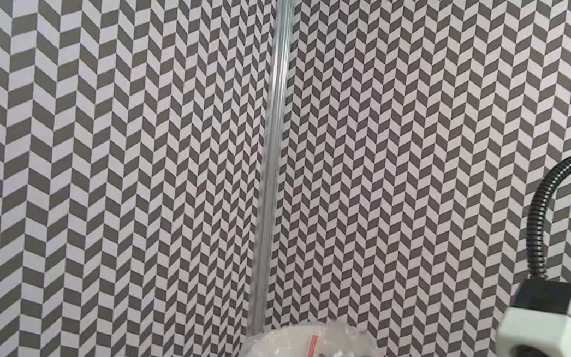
Query: Tell me: pixel (556, 323) or pixel (238, 277), which is nearer the camera?
Result: pixel (556, 323)
Query: How far back from the lens is pixel (209, 339)? Measure in cm. Number only.
Result: 78.9
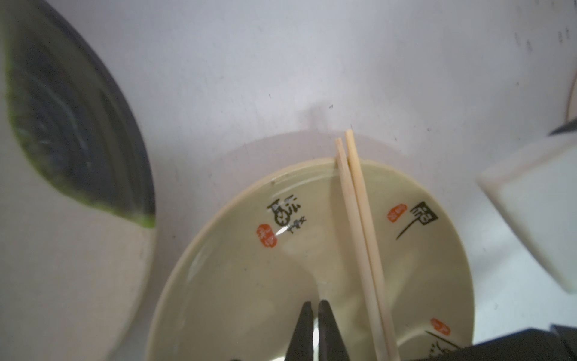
Query: Tell me: pixel (493, 129) or pixel (428, 324), which is nearer the camera?
Result: pixel (428, 324)
Query: How far back from the lens is pixel (155, 119)? Measure in cm. Number only.
Result: 8.3
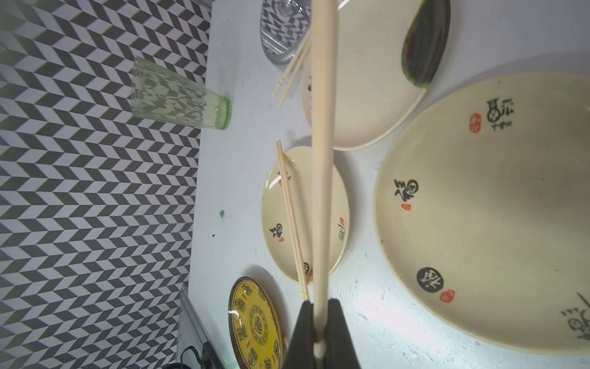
Query: Tell me: pixel (474, 158) or pixel (252, 339), which is nearer the camera?
Result: pixel (474, 158)
Query: How far back from the lens is pixel (432, 264)? Measure in cm. Number only.
Result: 15.9
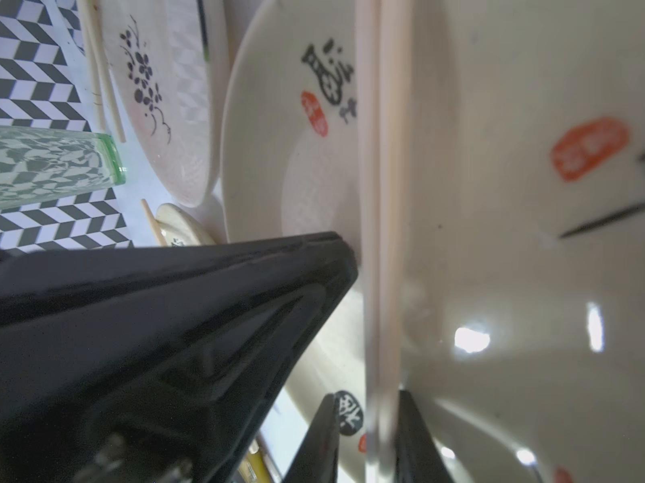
Query: Tell me: pixel (166, 148) or pixel (45, 241), which is nearer the camera?
Result: pixel (166, 148)
Query: How far back from the lens is pixel (38, 212)? Measure in cm. Number only.
Result: 49.3
